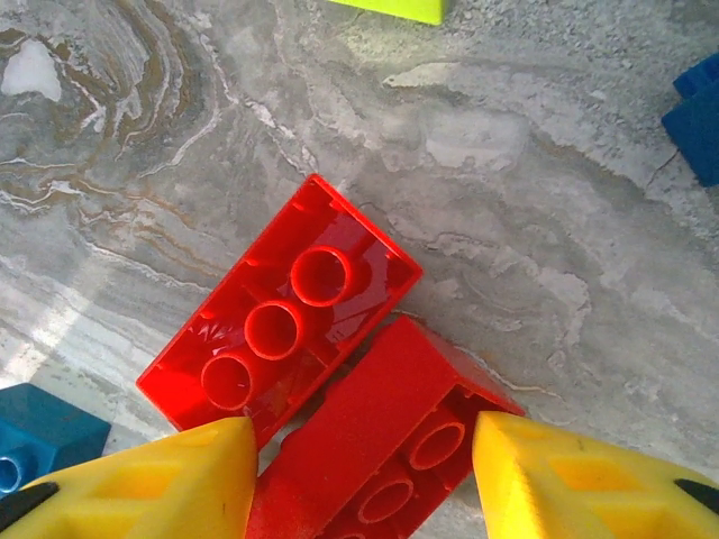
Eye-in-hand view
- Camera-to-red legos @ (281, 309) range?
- about 3.9 in
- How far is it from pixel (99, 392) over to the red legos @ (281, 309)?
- about 2.9 in
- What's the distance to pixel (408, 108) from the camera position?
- about 4.4 in
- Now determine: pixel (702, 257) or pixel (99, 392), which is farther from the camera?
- pixel (99, 392)
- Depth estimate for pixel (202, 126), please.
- about 4.8 in
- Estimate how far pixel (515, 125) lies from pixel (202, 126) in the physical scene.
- about 3.3 in
